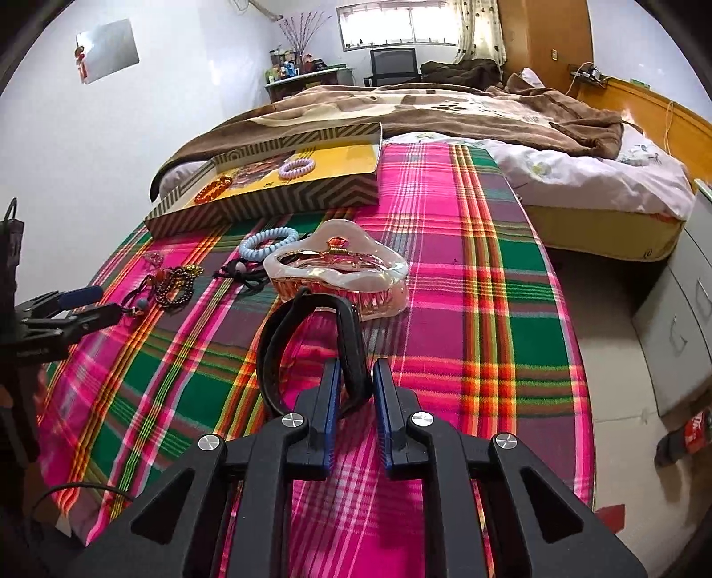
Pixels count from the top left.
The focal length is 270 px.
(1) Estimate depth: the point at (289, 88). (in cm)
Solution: 203.2 centimeters
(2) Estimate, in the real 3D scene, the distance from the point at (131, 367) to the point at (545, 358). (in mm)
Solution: 298 millimeters
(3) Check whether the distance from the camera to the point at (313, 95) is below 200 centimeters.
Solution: yes
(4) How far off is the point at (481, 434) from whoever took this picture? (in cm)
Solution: 10.9 centimeters
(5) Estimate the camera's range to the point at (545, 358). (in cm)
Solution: 12.6 centimeters
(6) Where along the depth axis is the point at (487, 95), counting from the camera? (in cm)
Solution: 125.6 centimeters
